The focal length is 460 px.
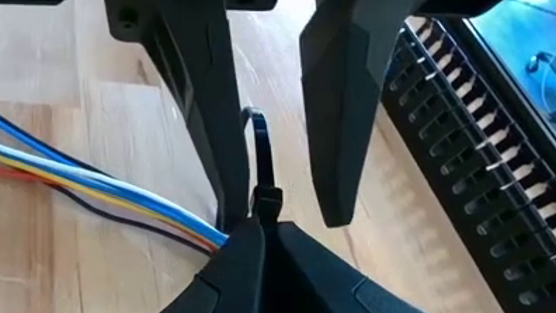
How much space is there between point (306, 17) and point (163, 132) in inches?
7.26

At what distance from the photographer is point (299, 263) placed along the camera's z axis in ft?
0.266

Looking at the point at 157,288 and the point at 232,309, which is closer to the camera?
the point at 232,309

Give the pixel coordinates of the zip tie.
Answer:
(259, 160)

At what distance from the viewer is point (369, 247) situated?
25.1 centimetres

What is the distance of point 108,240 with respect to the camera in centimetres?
18.0

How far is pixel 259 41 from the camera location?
31.4 cm

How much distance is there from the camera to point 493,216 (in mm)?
277

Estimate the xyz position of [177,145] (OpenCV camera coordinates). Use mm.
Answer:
(-51, -6, 226)

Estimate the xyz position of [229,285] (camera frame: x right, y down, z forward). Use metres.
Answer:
(-0.008, 0.020, 0.070)

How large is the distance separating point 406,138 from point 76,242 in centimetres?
23.0

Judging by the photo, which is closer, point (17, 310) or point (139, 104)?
point (17, 310)

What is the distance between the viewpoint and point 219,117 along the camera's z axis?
11.1 cm

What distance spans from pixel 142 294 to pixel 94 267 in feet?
0.070

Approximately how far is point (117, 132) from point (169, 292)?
81mm

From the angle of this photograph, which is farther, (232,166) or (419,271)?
(419,271)

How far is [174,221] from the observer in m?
0.195

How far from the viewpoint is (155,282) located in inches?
7.08
